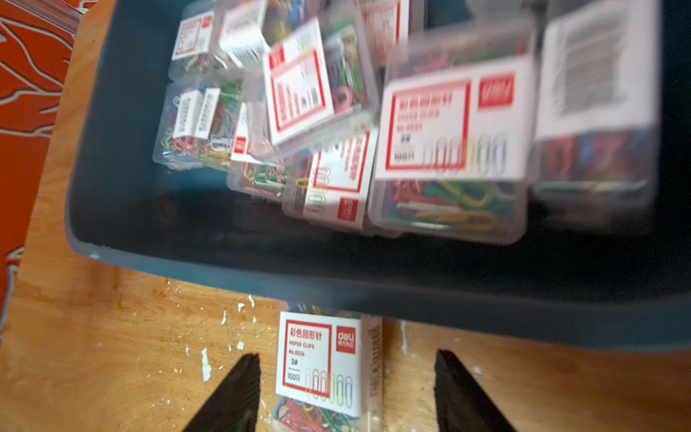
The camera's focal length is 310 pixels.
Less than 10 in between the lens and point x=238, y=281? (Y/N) Y.
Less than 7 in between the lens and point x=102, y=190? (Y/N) N.
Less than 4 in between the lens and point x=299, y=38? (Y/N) N.
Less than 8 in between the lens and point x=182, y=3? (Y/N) N.
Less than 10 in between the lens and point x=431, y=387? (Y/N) Y.
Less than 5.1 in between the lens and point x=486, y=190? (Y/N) Y.
